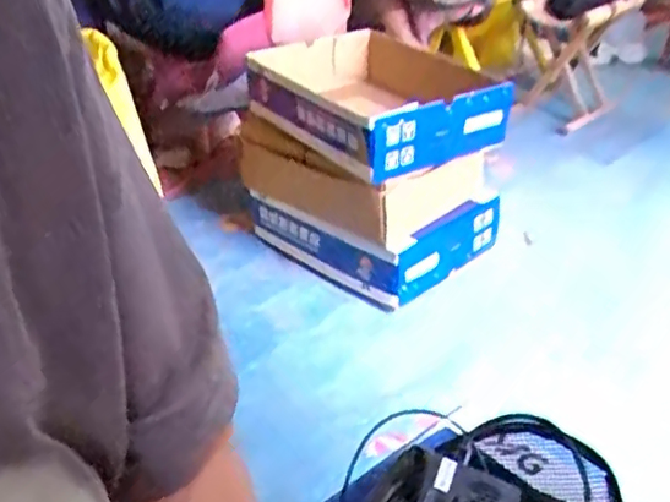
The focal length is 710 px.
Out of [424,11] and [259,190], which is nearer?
[259,190]

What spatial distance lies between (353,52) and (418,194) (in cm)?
42.0

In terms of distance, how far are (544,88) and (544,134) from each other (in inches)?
5.10

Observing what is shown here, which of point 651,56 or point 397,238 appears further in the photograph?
point 651,56

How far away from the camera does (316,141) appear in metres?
1.208

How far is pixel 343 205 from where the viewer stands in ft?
3.991

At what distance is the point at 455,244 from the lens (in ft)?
4.149

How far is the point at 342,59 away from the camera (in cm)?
145.3

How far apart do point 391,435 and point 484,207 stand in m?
0.495

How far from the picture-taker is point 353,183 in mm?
1170

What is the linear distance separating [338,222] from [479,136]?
0.286 m

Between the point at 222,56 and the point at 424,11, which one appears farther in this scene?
the point at 424,11

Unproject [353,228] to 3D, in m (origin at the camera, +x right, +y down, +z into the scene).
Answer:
(0.031, -0.039, 1.219)

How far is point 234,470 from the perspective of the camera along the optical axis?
293 mm

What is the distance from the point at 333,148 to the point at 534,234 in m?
1.168

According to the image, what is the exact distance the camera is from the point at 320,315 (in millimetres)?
1325

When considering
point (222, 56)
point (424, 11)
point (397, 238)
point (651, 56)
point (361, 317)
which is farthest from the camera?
point (651, 56)

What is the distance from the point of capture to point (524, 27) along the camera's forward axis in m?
1.977

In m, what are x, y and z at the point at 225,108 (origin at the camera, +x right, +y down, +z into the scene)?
(-0.226, -0.296, 1.483)

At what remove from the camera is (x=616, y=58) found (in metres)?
2.270

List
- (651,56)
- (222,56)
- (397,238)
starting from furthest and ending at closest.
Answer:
1. (651,56)
2. (222,56)
3. (397,238)

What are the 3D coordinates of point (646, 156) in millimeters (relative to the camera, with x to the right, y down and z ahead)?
(706, -215, 1618)

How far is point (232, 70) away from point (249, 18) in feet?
0.351
